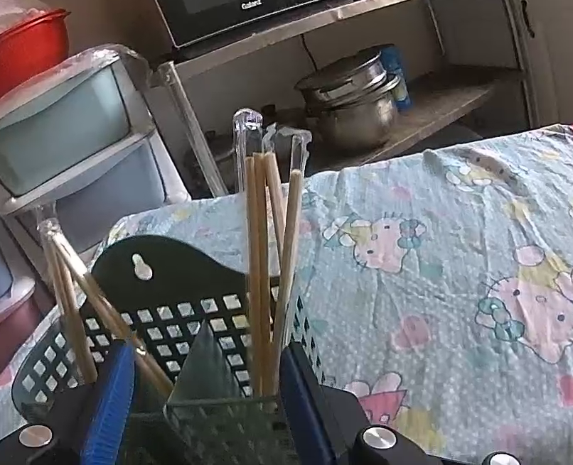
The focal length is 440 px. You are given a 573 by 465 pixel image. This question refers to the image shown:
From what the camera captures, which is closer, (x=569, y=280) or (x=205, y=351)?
(x=205, y=351)

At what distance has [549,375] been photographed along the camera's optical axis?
9.53 inches

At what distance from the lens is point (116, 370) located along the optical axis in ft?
0.338

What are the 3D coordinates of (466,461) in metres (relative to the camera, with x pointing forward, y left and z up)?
(0.208, -0.107, -0.125)

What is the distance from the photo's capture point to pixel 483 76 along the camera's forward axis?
4.338 feet

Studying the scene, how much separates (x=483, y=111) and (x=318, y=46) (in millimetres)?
618

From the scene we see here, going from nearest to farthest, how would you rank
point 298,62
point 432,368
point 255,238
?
point 255,238 → point 432,368 → point 298,62

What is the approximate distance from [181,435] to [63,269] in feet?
0.459

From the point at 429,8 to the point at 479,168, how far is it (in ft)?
4.158

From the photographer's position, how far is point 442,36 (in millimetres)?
1497

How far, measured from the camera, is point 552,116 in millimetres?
1282

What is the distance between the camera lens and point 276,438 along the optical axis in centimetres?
19.1

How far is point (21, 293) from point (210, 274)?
27.58 inches

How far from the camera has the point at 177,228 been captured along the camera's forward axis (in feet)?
2.087

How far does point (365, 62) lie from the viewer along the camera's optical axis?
946 mm

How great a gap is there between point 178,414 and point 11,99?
2.200 feet

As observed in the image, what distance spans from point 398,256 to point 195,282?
23.5 centimetres

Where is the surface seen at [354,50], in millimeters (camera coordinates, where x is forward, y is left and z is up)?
(1353, -243, 597)

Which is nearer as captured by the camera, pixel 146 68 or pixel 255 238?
pixel 255 238

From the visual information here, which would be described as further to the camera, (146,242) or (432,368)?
(432,368)

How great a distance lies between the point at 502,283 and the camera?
1.088 ft

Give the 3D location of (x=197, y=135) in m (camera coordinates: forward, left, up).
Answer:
(0.774, 0.158, 0.178)

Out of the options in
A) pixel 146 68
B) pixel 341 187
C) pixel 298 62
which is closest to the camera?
pixel 341 187
